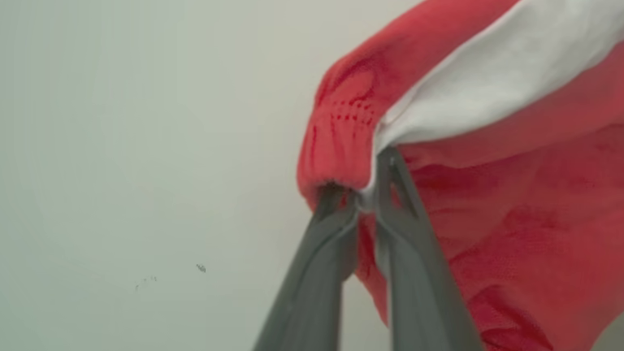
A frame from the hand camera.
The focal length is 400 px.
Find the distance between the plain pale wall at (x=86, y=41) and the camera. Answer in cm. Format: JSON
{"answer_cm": 25}

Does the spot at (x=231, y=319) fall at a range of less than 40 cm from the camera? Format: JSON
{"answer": true}

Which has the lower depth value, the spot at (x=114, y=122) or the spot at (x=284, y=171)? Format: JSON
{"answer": "spot at (x=114, y=122)"}

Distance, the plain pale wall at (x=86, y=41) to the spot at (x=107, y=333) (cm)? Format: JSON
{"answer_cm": 19}

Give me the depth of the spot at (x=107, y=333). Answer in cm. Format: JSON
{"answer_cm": 29}

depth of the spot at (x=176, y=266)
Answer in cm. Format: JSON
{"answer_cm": 30}

